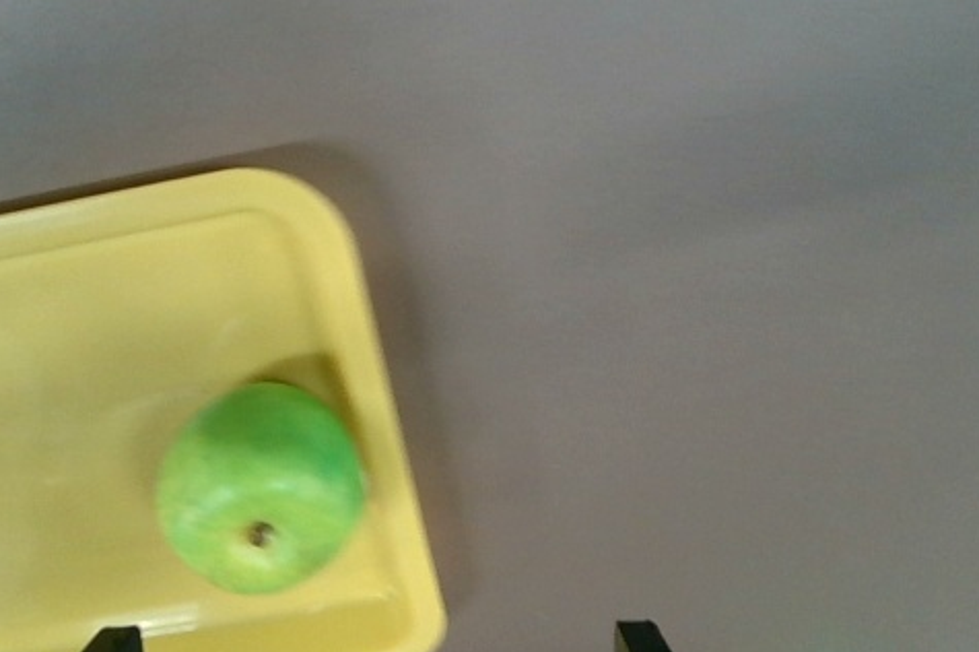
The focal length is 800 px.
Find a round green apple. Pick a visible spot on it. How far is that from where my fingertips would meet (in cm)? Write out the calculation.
Where the fingertips would meet: pixel (381, 638), depth ~ 16.4 cm
Round green apple: pixel (260, 487), depth ~ 29.2 cm
Ahead = object depth - fingertip depth = 29.2 - 16.4 = 12.8 cm
Right of the fingertips ~ -5.2 cm
Down from the fingertips ~ -0.9 cm
Total distance = sqrt(ahead**2 + right**2 + down**2) = sqrt(12.8**2 + (-5.2)**2 + (-0.9)**2) = 13.8 cm
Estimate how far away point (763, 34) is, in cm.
28.6
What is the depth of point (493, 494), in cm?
38.7
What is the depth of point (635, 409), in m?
0.36
